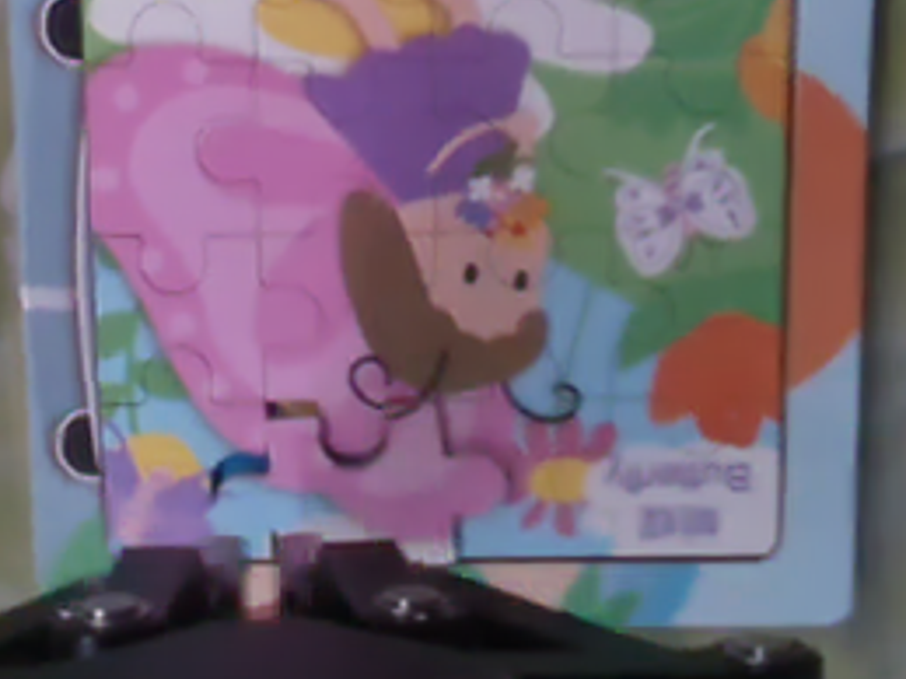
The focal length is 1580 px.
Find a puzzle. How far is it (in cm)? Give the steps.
Pixel: (456, 106)
Edges: (72, 202), (862, 191)
Span in pixels = √((862 − 72)² + (202 − 191)²) = 790 px
Actual span ≈ 14.0 cm
Distance from the camera = focal length × actual span / span in pixels = 1580 × 14.0 / 790 = 28.0 cm
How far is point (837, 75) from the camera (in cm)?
27.7
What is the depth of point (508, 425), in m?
0.287
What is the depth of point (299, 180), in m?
0.281
